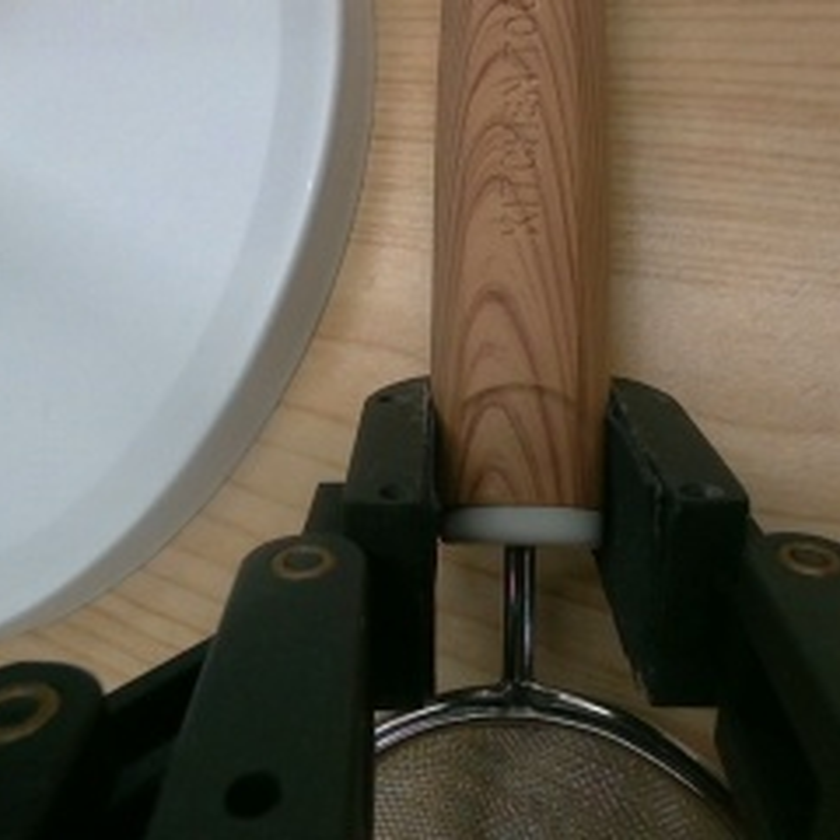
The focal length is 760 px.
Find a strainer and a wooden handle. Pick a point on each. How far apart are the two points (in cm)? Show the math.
Strainer: pixel (505, 736), depth ≈ 8.6 cm
Wooden handle: pixel (519, 376), depth ≈ 8.6 cm
Gap in the image plane ≈ 4.1 cm
Depth gap = 8.6 - 8.6 = 0.0 cm
Straight-line distance = sqrt(gap in the image plane^2 + depth gap^2) = sqrt(4.1^2 + 0.0^2) = 4.1 cm
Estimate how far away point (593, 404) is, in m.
0.088
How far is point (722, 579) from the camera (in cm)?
7.4
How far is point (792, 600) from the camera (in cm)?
6.5
